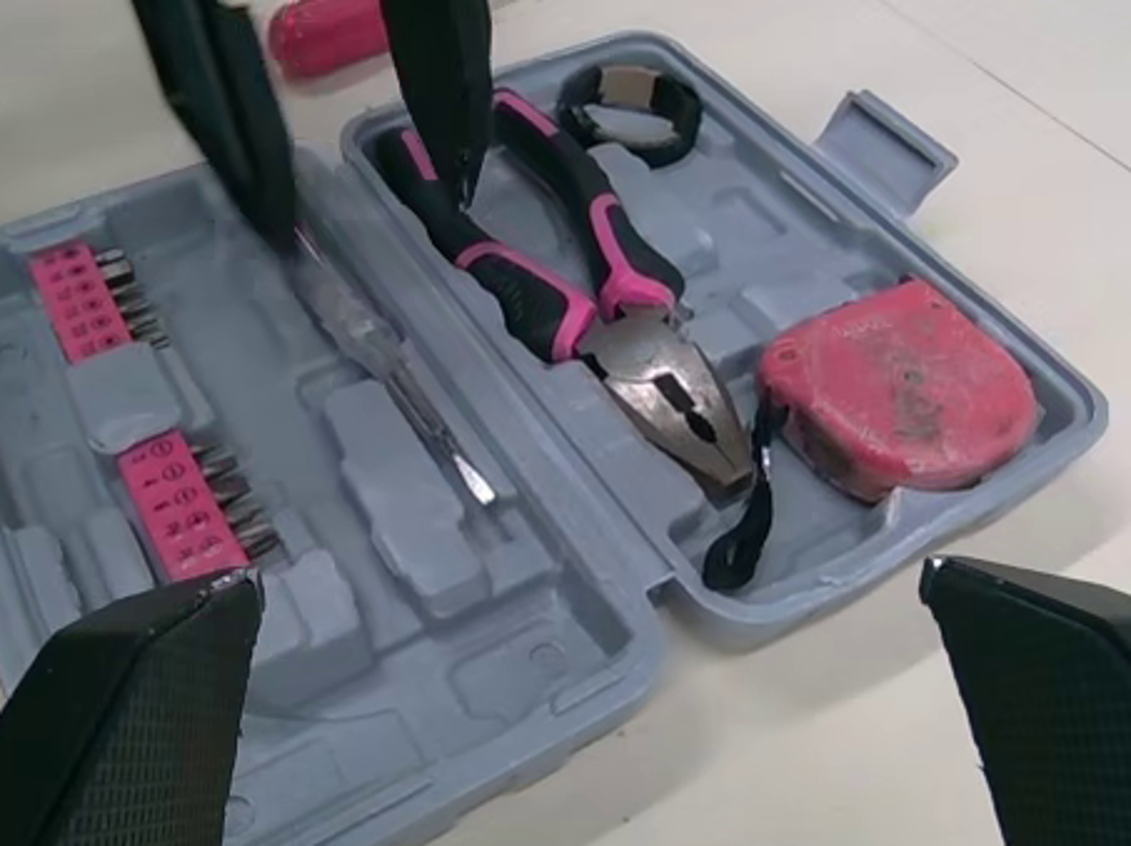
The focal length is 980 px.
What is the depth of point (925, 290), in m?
0.256
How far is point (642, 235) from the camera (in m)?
0.277
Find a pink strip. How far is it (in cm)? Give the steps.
Position in the image: (190, 535)
Edge pixels: (145, 528), (210, 497)
Span in pixels = sqrt((210 - 145)**2 + (528 - 497)**2) = 72 px
Real span ~ 1.6 cm
Distance = focal length * real span / span in pixels = 980 * 1.6 / 72 = 21.8 cm
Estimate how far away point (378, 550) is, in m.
0.222
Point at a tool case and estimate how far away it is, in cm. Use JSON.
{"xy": [453, 642], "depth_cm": 21.9}
